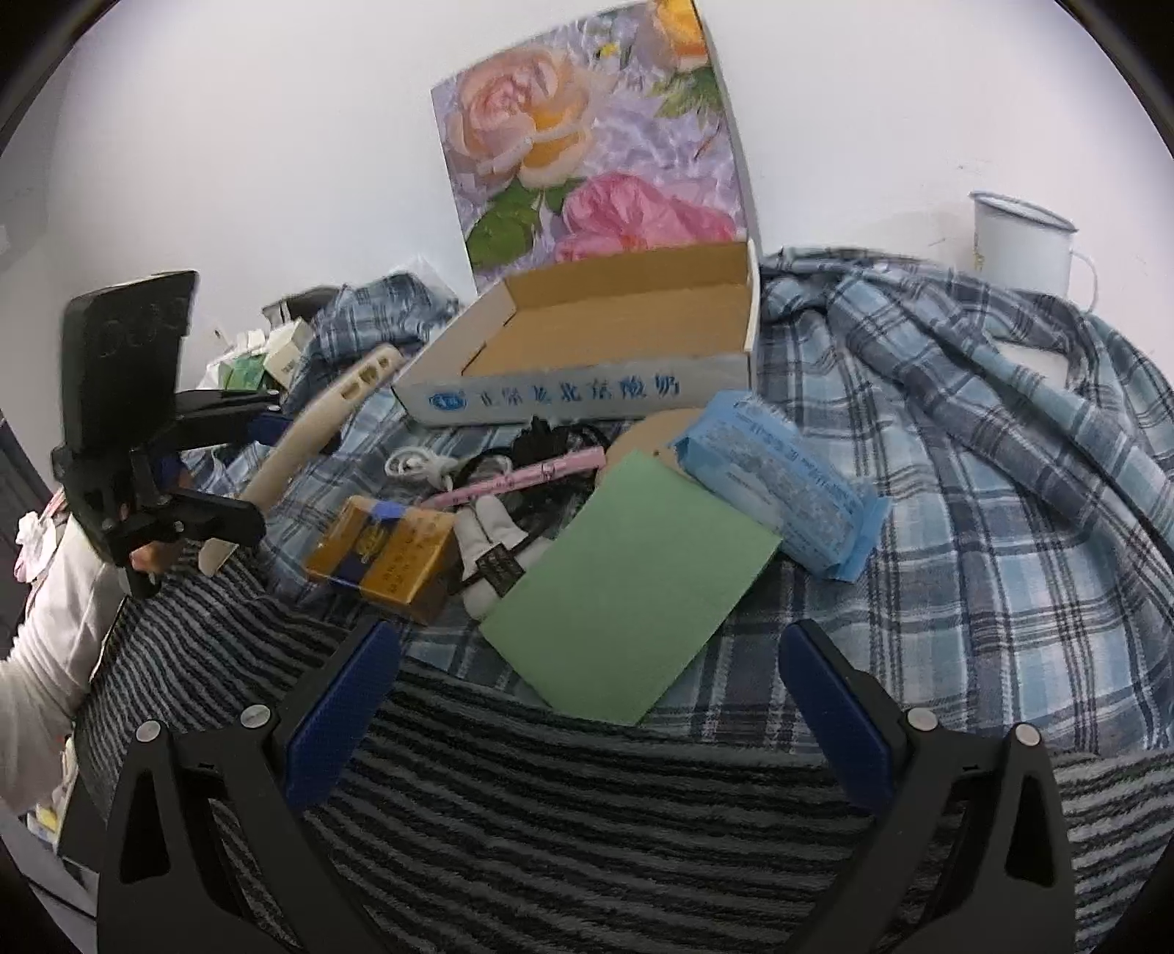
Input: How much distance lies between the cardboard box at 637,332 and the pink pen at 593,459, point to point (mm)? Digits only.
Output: 153
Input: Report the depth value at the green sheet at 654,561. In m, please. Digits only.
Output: 0.155
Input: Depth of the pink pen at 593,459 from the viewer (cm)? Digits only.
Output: 20.3
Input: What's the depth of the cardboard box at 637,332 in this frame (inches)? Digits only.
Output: 12.3
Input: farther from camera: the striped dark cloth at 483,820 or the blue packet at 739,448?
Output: blue packet
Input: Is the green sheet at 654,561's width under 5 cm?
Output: Nope.
